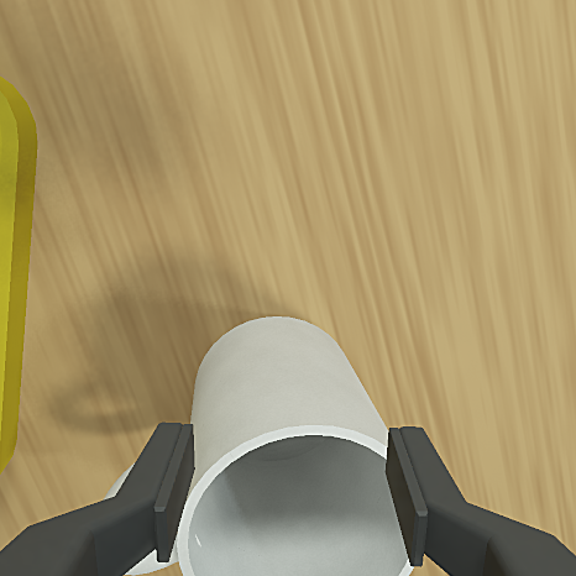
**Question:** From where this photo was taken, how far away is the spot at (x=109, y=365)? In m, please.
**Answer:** The depth is 0.233 m.

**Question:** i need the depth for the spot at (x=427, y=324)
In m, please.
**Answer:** Depth: 0.246 m.

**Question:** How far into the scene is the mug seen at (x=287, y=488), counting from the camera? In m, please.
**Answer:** Close to 0.230 m.

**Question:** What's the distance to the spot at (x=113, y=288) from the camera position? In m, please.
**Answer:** The depth is 0.225 m.

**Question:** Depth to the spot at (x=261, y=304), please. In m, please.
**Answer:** Looks like 0.234 m.

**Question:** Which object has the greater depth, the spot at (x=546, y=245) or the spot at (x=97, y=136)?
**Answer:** I think the spot at (x=546, y=245).

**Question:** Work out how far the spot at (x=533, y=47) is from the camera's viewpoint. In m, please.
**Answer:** Approximately 0.219 m.

